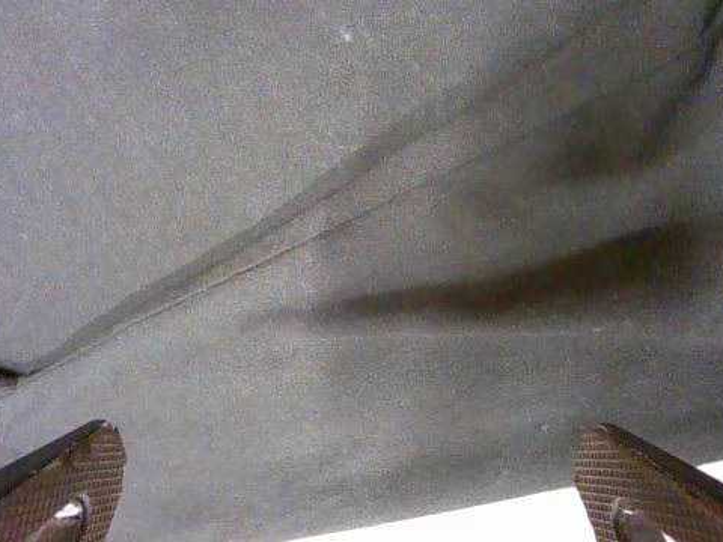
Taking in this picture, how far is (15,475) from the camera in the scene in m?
0.067

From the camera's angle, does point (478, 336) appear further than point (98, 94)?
No

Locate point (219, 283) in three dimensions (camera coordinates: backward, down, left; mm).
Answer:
(-206, 5, 60)

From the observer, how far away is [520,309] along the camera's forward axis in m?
0.165

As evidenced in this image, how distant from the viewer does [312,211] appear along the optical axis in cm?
18.0

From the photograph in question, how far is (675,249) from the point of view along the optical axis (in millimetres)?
143

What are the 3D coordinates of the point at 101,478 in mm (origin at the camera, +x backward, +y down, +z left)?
(-87, 38, 47)

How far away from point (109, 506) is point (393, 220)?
0.382ft

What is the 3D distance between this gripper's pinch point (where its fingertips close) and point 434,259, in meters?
0.088

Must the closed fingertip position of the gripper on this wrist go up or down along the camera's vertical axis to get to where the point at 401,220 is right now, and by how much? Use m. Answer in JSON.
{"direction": "up", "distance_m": 0.052}

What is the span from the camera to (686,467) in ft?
0.240

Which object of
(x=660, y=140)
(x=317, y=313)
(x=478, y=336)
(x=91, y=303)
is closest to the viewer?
(x=660, y=140)

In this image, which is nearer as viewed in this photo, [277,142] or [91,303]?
[277,142]

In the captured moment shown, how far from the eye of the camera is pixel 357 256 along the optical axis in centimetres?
17.9

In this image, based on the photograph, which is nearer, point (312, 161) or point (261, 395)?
point (312, 161)

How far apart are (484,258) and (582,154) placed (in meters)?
0.043

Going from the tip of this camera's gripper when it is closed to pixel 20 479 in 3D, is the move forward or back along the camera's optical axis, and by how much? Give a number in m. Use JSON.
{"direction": "back", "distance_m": 0.028}

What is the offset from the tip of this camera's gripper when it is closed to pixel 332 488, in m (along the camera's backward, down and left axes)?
(-0.128, 0.065, 0.011)

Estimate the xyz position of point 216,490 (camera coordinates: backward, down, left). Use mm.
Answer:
(-252, 114, 76)

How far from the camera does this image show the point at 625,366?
160 millimetres

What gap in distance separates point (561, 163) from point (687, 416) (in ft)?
0.301

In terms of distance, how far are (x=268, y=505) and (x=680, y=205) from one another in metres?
0.217

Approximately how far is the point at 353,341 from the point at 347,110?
0.282ft

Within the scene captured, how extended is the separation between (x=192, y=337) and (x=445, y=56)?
159mm

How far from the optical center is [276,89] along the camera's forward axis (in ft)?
0.555

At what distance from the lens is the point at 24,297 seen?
0.256m

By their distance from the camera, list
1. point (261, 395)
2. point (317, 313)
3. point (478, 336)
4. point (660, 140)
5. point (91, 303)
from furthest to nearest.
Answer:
point (91, 303)
point (261, 395)
point (317, 313)
point (478, 336)
point (660, 140)
